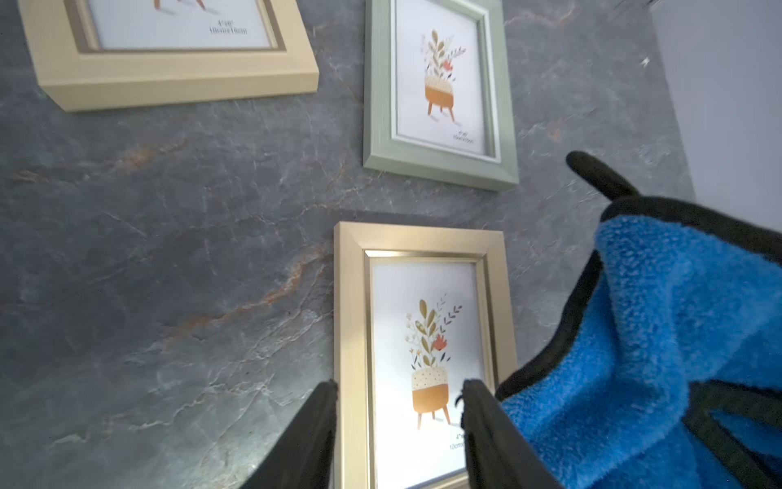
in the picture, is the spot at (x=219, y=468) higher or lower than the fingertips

Lower.

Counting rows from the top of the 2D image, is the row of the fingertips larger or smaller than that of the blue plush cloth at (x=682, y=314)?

Larger.

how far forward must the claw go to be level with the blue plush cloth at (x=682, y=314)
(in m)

Around 0.013 meters.

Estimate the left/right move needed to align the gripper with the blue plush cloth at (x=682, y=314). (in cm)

Right 10.3 centimeters.

